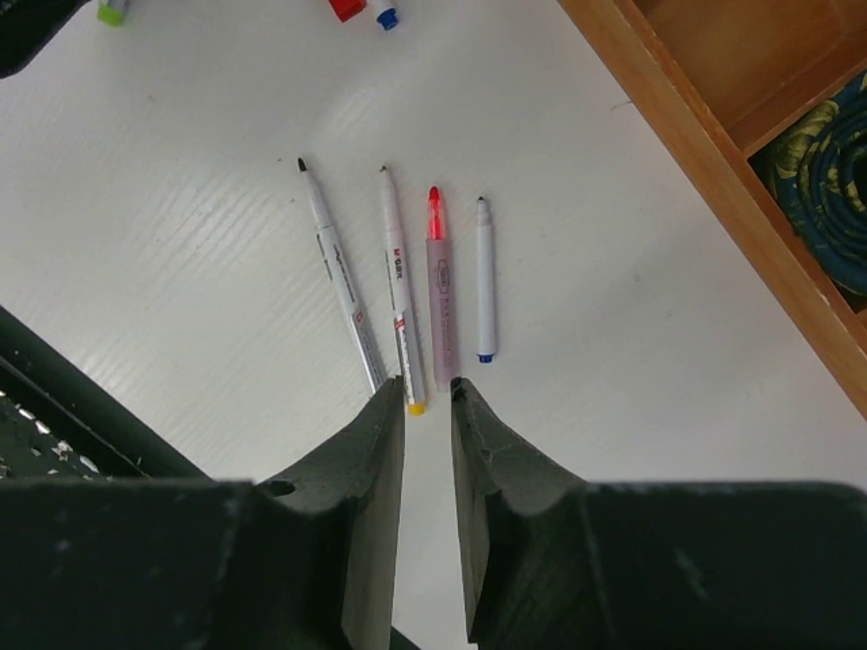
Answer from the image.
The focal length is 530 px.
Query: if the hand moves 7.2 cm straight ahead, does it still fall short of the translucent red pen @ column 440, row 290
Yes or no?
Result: yes
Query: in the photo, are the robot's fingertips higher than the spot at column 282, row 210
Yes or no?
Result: no
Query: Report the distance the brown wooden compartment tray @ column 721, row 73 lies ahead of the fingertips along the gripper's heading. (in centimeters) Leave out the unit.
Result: 15.5
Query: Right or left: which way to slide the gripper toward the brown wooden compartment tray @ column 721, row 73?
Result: right
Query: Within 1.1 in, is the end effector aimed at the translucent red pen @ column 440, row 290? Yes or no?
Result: no
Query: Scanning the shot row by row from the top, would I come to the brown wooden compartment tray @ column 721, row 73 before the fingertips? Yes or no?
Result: yes
